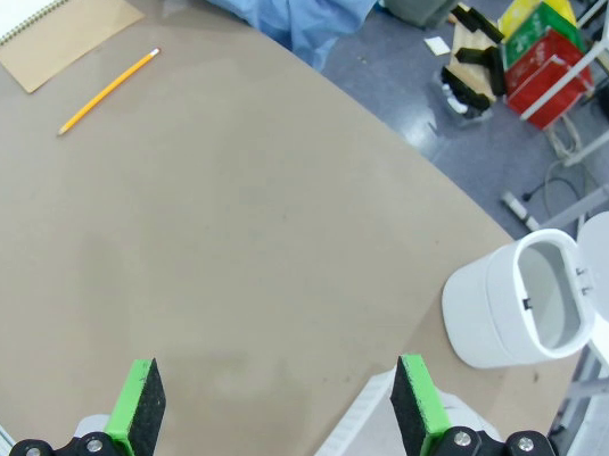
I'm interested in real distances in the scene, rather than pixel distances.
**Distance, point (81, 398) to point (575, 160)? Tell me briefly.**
approx 92.5 inches

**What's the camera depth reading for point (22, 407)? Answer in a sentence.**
I'd estimate 12.9 inches.

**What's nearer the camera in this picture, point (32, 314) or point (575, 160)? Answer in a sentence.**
Point (32, 314) is closest.

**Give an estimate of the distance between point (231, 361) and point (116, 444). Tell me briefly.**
~12.7 inches

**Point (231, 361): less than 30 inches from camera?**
yep

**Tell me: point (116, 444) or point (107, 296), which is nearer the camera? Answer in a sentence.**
Point (116, 444) is nearer the lens.

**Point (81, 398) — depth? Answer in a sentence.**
The depth is 13.7 inches.

